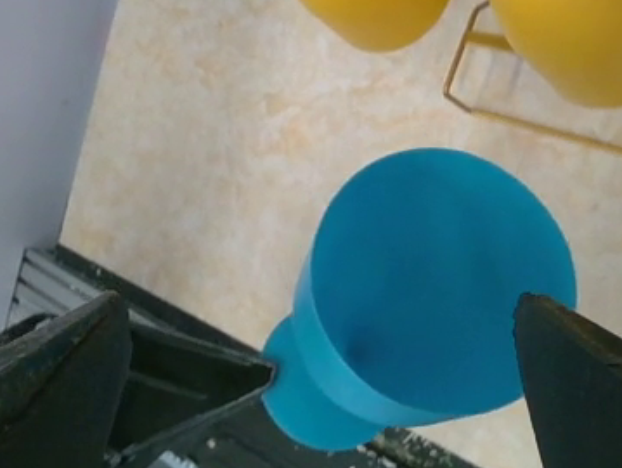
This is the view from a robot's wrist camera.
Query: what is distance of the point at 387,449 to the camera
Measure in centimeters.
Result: approx. 58.4 cm
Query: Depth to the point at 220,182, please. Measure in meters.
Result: approx. 0.737 m
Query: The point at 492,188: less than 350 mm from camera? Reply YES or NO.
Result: YES
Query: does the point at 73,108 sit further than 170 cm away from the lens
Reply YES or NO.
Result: NO
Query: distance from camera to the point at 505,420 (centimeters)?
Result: approx. 52.0 cm
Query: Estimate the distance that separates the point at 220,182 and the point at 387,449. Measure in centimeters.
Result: approx. 32.8 cm
